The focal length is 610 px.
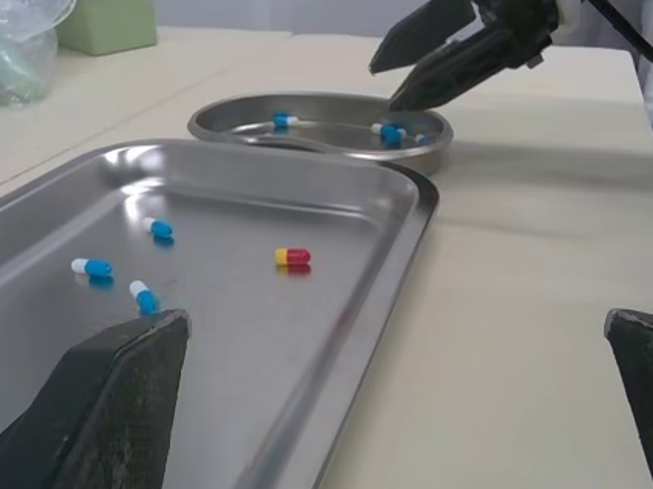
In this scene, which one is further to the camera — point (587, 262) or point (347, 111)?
point (347, 111)

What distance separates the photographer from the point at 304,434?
0.163m

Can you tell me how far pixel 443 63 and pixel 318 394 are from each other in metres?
0.218

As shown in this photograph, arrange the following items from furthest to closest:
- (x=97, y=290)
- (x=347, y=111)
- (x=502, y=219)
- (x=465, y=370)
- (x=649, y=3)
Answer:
(x=649, y=3), (x=347, y=111), (x=502, y=219), (x=97, y=290), (x=465, y=370)

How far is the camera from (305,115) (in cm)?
46.0

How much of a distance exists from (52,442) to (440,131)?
0.348 m

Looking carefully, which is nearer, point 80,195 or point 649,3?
point 80,195

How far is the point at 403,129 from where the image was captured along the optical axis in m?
0.424

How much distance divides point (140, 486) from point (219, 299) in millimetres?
190

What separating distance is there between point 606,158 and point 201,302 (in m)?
0.284

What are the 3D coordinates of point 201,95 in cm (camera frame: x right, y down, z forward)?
(-10.8, -12.8, 53.5)

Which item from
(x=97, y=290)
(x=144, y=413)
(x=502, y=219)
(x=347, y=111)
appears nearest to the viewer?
(x=144, y=413)

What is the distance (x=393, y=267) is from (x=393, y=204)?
8.1cm

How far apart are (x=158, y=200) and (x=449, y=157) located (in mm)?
185

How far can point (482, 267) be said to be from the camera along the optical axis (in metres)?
0.284

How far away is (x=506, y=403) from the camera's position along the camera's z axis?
206 millimetres

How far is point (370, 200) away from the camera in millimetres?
324

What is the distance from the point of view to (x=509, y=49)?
1.079 feet

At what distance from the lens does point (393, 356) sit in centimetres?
23.0

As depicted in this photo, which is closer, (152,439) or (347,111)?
(152,439)

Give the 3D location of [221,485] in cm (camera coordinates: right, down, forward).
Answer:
(-3.1, 7.2, 17.8)

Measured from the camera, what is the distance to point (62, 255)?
0.301 metres

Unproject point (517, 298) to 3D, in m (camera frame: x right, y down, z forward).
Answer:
(0.084, 0.024, 0.261)
